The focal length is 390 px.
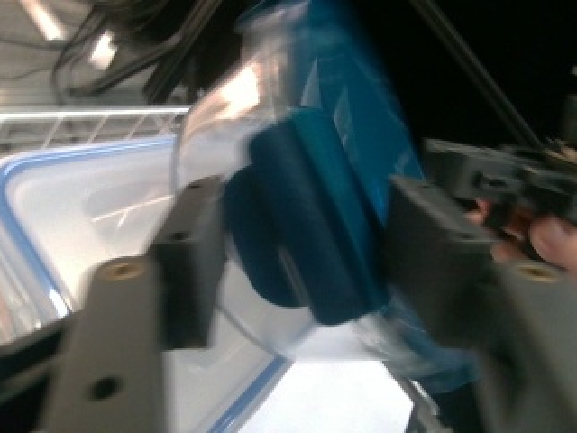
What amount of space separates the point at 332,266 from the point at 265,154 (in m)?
0.033

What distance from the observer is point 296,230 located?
0.101 meters

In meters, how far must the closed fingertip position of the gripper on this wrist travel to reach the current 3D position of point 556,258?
0.178

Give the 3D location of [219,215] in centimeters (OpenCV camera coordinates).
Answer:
(-1.8, 0.0, 10.2)

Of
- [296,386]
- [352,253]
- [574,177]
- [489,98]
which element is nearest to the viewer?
[352,253]

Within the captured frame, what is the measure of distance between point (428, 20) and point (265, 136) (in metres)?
1.174

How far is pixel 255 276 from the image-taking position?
118 millimetres

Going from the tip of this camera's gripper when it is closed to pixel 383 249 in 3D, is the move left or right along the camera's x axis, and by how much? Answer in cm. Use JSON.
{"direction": "right", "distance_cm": 2.4}

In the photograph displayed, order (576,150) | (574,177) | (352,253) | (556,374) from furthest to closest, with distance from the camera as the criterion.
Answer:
(576,150), (574,177), (352,253), (556,374)

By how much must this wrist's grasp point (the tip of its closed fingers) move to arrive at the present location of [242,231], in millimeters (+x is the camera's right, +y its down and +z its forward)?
(-16, 9, 6)

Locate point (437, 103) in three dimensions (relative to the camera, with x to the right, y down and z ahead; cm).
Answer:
(41.8, -31.7, 110.8)

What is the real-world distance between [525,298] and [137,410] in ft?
0.200

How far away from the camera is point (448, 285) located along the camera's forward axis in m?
0.078

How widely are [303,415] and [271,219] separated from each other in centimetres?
48.3

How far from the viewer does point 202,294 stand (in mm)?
83

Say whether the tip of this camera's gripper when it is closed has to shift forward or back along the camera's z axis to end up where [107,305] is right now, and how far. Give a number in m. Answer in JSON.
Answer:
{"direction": "back", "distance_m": 0.043}

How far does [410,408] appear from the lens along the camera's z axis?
26.50 inches

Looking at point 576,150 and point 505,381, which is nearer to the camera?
point 505,381

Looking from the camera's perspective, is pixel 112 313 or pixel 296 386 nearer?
pixel 112 313

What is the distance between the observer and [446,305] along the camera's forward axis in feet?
0.260

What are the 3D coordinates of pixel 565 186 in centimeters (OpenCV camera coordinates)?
(13.7, -1.5, 19.5)

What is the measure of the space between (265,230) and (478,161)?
13.5 cm

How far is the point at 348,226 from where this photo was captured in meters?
0.099

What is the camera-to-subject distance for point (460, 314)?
79 millimetres

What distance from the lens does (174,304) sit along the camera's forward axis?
0.269 feet

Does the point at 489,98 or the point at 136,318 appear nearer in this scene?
the point at 136,318

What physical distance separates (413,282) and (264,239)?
0.042 metres
